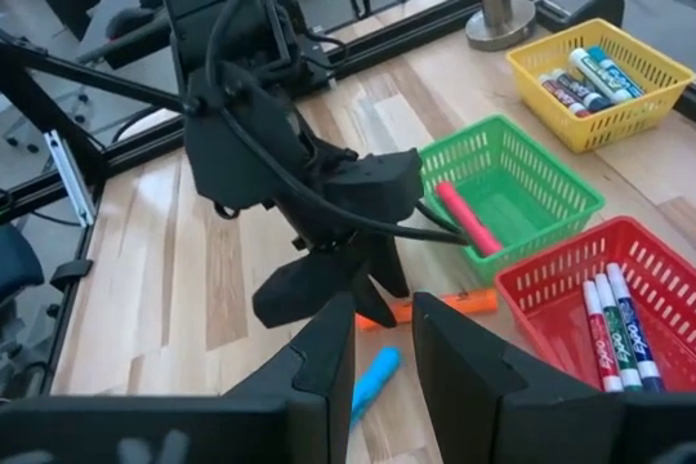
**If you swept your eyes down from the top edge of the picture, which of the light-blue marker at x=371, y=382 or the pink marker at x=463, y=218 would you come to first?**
The pink marker.

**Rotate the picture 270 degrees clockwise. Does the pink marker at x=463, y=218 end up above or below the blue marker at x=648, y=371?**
Below.

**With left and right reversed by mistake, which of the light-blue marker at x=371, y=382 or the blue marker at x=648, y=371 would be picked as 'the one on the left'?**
The blue marker.

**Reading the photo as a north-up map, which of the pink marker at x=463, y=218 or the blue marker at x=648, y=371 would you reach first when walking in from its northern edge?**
The pink marker.

